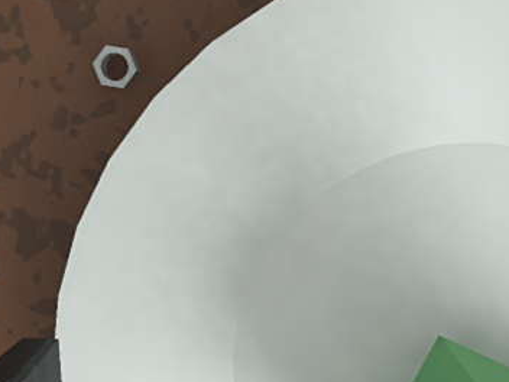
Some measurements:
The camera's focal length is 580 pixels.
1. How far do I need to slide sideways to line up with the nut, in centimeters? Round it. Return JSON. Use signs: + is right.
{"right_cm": -5}
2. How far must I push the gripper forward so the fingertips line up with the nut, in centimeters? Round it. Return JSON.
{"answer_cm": 3}
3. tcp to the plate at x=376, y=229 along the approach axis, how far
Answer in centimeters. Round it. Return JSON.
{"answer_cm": 3}
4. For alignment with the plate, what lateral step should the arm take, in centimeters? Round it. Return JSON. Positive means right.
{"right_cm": 2}
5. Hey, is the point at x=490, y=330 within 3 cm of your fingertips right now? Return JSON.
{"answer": false}
